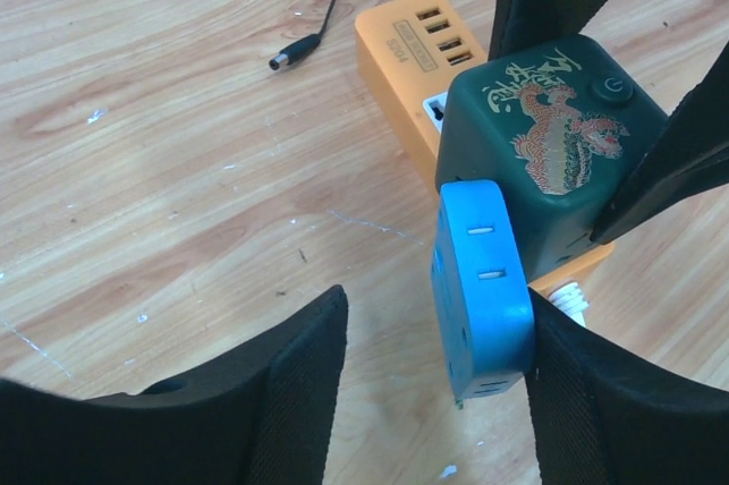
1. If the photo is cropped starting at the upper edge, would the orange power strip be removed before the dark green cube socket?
yes
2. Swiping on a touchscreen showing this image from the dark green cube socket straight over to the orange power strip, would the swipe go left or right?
left
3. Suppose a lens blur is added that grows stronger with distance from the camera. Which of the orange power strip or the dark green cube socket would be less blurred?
the dark green cube socket
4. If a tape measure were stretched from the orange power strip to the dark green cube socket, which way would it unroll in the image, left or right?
right
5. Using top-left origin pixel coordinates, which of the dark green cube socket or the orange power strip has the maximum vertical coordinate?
the dark green cube socket
